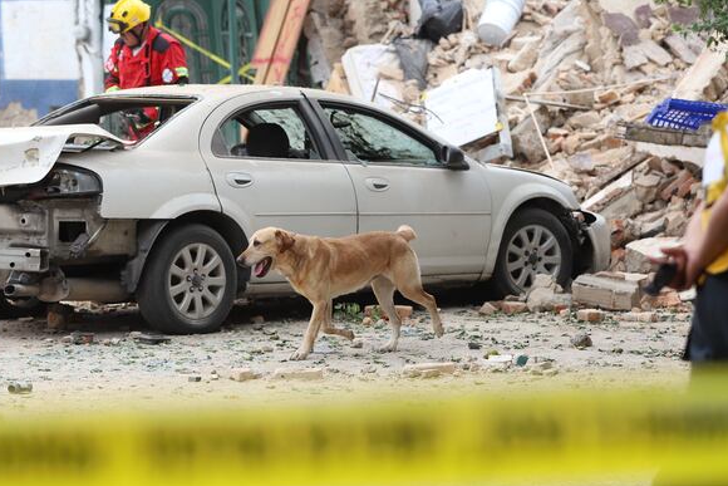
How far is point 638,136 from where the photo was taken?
27.1 meters

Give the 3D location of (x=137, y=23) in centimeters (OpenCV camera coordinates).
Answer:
(-177, -172, 2403)

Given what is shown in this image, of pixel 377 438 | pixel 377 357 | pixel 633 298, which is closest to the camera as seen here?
pixel 377 438

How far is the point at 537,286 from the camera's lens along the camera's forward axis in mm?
22634

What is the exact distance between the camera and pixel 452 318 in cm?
2186

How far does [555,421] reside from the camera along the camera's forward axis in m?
7.32

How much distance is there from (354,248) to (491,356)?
1.24 m

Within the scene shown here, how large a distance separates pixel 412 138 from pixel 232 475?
15.1 m

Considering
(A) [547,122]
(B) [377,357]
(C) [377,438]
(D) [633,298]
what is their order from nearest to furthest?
(C) [377,438] → (B) [377,357] → (D) [633,298] → (A) [547,122]

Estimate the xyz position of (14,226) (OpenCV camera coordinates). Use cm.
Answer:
(-213, -10, 1872)

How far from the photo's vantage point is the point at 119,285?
19.2 m

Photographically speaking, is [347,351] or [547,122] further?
[547,122]

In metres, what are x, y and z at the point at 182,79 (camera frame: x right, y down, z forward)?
(-1.38, -1.24, 23.36)

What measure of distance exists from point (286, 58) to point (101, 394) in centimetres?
2614

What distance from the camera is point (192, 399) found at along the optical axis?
14876 mm

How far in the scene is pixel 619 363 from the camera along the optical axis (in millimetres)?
17683

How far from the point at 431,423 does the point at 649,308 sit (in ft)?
50.1

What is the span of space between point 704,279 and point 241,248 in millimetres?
12443

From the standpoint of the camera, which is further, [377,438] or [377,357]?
[377,357]

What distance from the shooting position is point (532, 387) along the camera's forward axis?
15.9 metres

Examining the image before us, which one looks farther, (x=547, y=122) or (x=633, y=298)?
(x=547, y=122)

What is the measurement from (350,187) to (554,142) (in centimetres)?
1212

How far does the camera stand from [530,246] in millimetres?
22916
